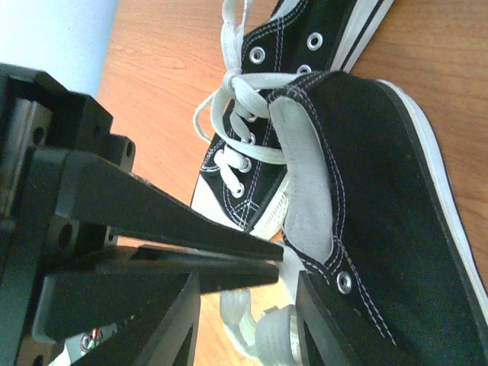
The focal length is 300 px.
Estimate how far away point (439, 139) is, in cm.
14.6
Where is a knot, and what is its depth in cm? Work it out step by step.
Position in the image: (231, 74)
Endpoints: (226, 91), (234, 69)
Span in pixels = √((234 - 226)² + (91 - 69)²) = 23 px
Real span ≈ 1.4 cm
Depth = focal length × real span / span in pixels = 300 × 1.4 / 23 = 18.3 cm
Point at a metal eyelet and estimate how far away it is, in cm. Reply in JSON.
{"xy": [314, 42], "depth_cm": 16.5}
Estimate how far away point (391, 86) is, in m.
0.14
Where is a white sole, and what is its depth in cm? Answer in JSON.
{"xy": [361, 11], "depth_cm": 15.9}
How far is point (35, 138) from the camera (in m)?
0.10
